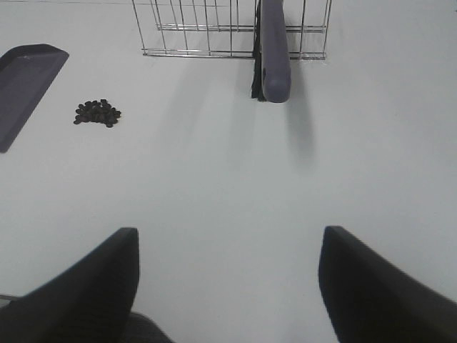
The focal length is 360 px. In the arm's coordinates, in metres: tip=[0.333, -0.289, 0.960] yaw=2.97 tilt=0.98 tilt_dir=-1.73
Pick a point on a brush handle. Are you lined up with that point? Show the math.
Brush handle: pixel (274, 57)
Going straight down, the gripper lands: below the picture
Offset right in the picture ≈ 0.047 m
Offset up in the picture ≈ 0.233 m
Picture right, in the arm's axes = (cos(yaw), sin(yaw)) = (cos(2.97), sin(2.97)) = (-0.985, 0.171)
Picture up, in the arm's axes = (-sin(yaw), cos(yaw)) = (-0.171, -0.985)
Move = offset right × picture right + offset up × picture up = 0.047 × (-0.985, 0.171) + 0.233 × (-0.171, -0.985) = (-0.086, -0.221) m
Goal = tip + move = (0.333, -0.289) + (-0.086, -0.221) = (0.247, -0.510) m
Distance to move = √((-0.086)² + (-0.221)²) = 0.237 m
Lined up (within 0.02 m)? 0.237 ≥ 0.02, so no
